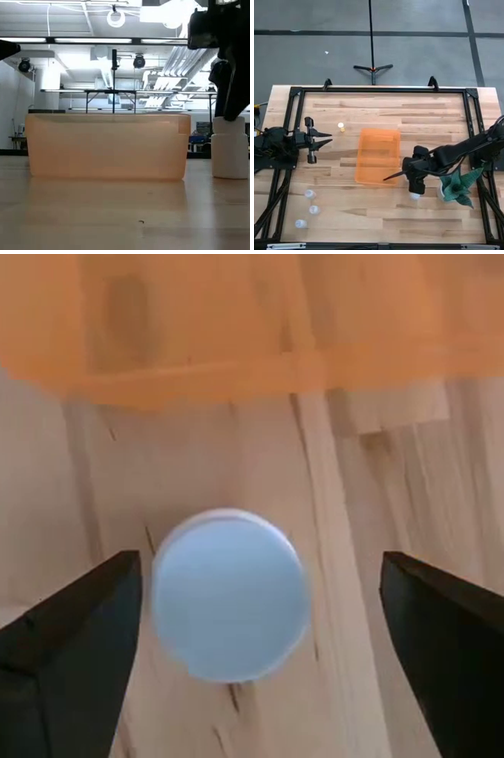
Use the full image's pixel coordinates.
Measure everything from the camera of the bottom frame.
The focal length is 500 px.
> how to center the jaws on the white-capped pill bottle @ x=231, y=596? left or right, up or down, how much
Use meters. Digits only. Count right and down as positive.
-0.008, 0.006
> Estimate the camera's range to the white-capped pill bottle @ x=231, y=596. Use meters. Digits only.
0.110
